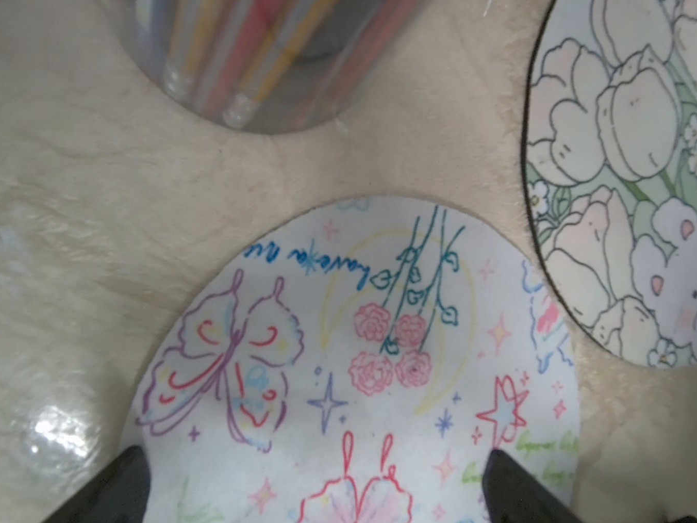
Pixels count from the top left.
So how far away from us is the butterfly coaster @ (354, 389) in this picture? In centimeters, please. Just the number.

11.0

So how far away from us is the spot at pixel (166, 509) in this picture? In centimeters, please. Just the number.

9.3

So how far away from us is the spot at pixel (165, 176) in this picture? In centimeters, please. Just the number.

8.9

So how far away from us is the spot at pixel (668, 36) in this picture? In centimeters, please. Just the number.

14.5

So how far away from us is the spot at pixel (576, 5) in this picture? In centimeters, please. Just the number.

13.0

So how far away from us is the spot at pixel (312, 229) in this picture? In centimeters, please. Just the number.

10.3

